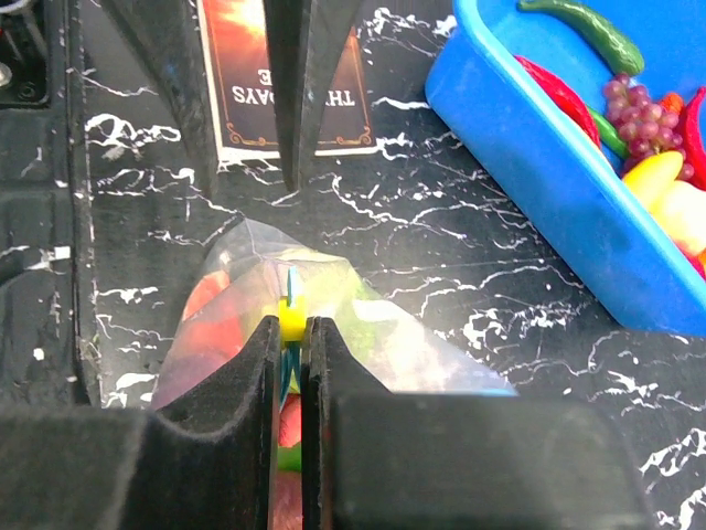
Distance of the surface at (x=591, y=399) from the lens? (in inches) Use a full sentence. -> From the viewpoint of this photo, the surface at (x=591, y=399) is 18.9 inches away.
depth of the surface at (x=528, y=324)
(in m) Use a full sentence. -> The surface at (x=528, y=324) is at a depth of 0.471 metres.
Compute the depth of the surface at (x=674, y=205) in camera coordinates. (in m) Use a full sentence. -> The distance between the lens and the surface at (x=674, y=205) is 0.475 metres.
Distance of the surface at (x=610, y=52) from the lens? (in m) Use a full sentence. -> The estimated depth of the surface at (x=610, y=52) from the camera is 0.550 metres.
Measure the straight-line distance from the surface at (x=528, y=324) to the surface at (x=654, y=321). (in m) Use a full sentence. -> The distance of the surface at (x=528, y=324) from the surface at (x=654, y=321) is about 0.110 metres.
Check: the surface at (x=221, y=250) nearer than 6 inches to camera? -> nope
